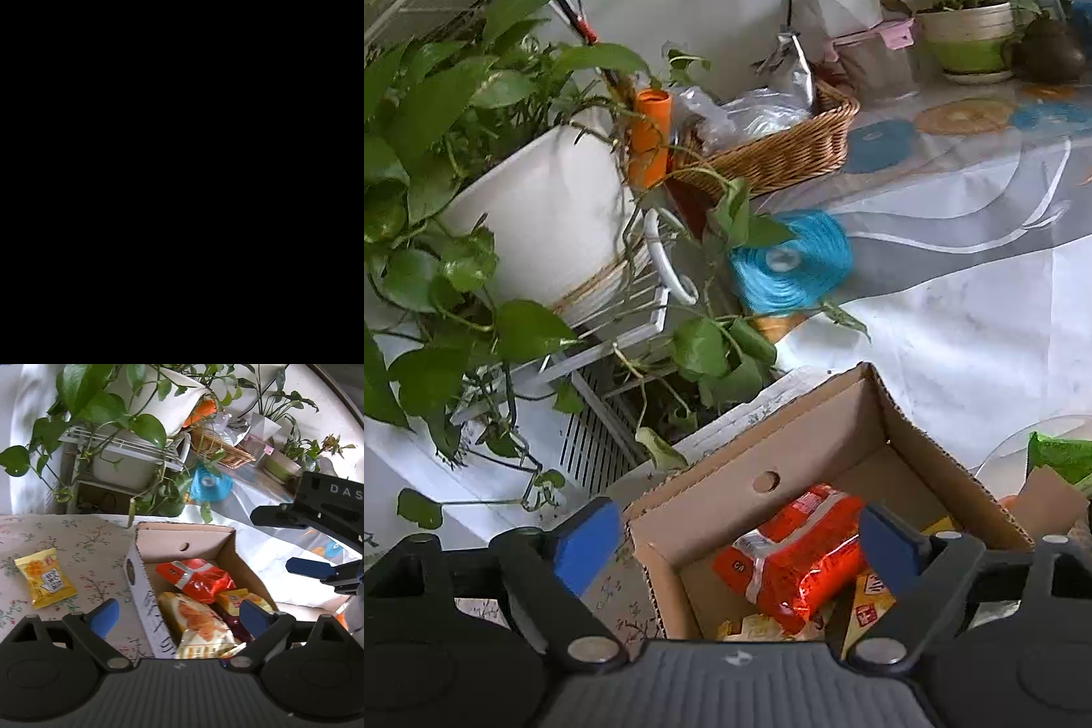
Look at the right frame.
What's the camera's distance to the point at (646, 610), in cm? 34.2 centimeters
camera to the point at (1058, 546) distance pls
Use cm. 7.2 centimeters
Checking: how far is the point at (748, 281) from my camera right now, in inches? 16.4 inches
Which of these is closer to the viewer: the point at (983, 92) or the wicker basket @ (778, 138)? The wicker basket @ (778, 138)
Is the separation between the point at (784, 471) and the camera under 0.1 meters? Nope
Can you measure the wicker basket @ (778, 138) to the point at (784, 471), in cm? 28.3 centimeters
